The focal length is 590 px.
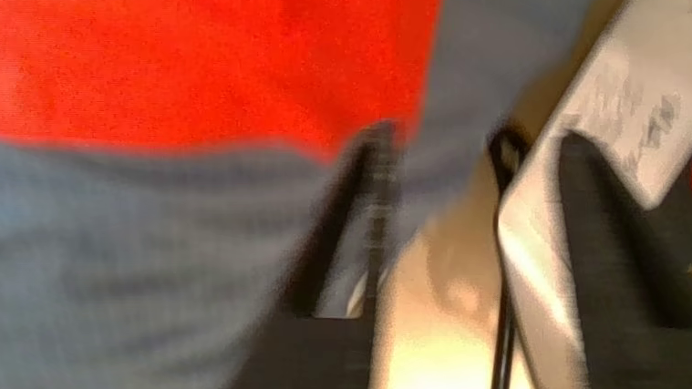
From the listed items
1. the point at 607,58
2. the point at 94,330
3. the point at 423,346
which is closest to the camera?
the point at 94,330

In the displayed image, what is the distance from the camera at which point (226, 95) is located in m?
0.238

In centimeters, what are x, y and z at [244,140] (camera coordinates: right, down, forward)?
(-4.0, -2.2, 24.9)

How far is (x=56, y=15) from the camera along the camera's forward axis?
0.721ft

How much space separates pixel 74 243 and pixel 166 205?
1.49 inches

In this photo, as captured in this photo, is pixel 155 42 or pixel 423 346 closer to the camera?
pixel 155 42

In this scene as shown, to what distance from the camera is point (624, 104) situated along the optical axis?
1.436 feet

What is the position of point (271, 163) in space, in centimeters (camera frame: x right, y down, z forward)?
(-3.1, -1.3, 26.1)

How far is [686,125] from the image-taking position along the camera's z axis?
1.380 feet

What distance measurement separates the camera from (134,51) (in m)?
0.223

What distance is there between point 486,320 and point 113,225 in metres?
0.586

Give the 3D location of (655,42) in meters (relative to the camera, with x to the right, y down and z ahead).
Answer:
(0.239, -0.118, 0.427)

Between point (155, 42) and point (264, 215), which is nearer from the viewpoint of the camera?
point (155, 42)

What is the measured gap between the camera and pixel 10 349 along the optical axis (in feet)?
0.880

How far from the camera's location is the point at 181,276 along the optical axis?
0.281 m

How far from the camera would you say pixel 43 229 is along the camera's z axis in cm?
24.8

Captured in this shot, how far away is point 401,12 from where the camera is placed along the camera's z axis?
0.237 metres

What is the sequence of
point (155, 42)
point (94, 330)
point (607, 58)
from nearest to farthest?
1. point (155, 42)
2. point (94, 330)
3. point (607, 58)

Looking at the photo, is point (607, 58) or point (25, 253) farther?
point (607, 58)

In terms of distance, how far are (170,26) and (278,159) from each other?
70 millimetres

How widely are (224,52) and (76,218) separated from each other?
0.088 metres

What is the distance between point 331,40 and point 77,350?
174mm

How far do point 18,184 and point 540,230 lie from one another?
1.208ft
